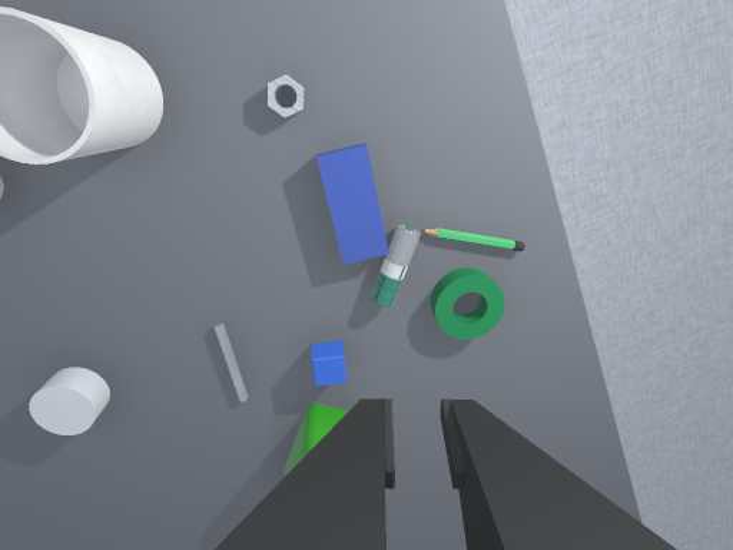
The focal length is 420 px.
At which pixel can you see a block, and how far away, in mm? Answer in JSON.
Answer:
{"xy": [352, 202], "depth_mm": 335}

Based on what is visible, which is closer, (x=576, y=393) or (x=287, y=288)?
(x=287, y=288)

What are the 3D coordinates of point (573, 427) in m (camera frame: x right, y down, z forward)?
(0.230, 0.169, 0.470)

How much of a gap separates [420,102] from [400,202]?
3.15 inches

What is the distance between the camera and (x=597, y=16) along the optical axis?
105.2 centimetres

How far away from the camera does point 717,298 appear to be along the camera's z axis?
1.395 m

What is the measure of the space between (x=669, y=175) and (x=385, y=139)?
49.05 inches

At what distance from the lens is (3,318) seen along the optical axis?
366 mm

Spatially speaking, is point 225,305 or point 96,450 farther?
point 96,450

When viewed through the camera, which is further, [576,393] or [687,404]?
[687,404]

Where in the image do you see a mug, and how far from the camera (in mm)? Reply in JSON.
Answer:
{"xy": [60, 96], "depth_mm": 304}

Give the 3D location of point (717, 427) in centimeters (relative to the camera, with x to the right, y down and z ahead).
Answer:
(134.1, 58.2, 161.3)

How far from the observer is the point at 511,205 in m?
0.369

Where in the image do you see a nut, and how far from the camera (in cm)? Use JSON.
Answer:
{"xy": [274, 100], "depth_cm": 30.9}

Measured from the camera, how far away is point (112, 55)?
9.99 inches

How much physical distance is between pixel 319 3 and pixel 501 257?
25.1cm

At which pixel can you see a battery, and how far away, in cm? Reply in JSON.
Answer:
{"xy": [395, 265], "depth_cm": 35.7}

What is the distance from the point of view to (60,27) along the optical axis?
220 mm

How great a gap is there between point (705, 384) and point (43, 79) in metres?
1.975

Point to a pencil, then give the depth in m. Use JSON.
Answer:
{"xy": [476, 239], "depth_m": 0.369}

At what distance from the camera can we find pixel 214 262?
364 mm

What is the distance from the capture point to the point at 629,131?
1165 mm
